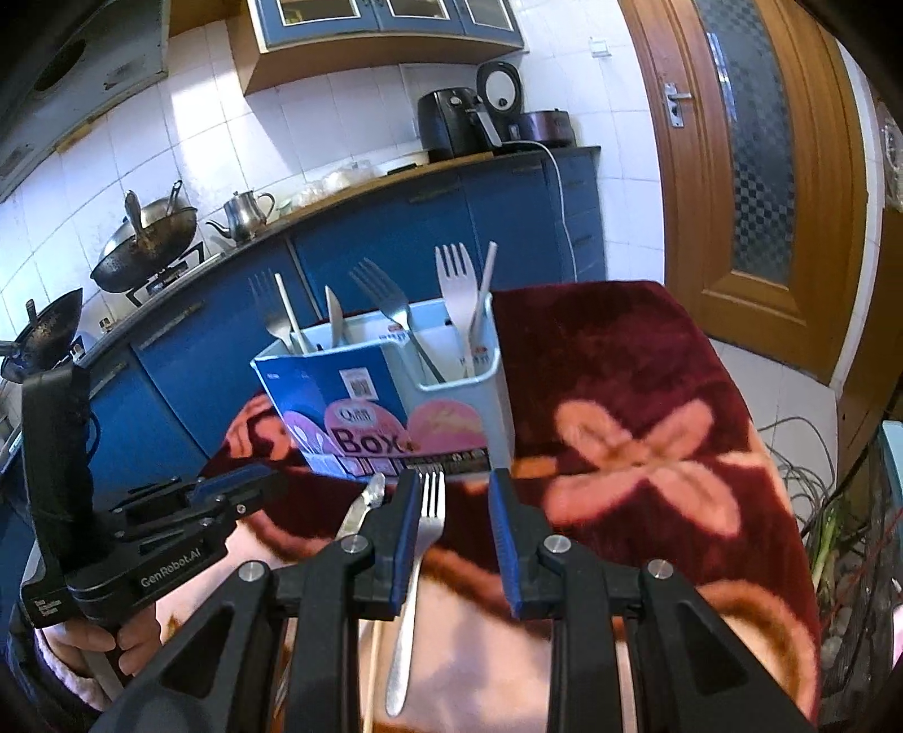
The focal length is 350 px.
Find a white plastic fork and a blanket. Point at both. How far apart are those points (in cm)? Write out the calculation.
White plastic fork: pixel (456, 273), depth ≈ 22.9 cm
Blanket: pixel (644, 459), depth ≈ 23.8 cm
Gap across the image ≈ 19.9 cm
Depth gap = 23.8 - 22.9 = 0.9 cm
Straight-line distance = sqrt(gap across the image^2 + depth gap^2) = sqrt(19.9^2 + 0.9^2) = 19.9 cm
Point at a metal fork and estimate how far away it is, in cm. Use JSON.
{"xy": [430, 525], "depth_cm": 22.5}
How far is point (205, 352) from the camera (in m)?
0.541
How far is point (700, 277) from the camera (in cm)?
106.0
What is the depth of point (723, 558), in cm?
14.2
